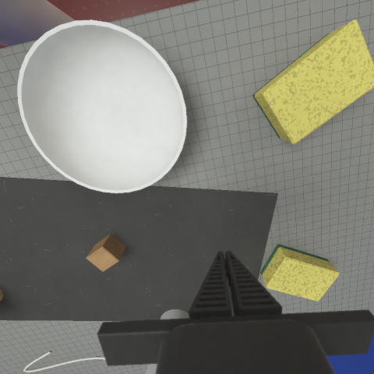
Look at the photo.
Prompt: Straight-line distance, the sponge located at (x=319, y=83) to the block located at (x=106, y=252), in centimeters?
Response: 29.9 centimeters

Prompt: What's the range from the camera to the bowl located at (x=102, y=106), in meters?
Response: 0.230 meters

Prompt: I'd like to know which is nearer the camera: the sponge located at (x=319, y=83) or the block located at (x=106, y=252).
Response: the sponge

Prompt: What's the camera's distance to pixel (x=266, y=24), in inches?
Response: 7.8 inches

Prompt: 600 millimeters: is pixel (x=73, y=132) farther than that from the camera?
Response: nope

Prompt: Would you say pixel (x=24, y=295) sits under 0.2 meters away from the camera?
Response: nope

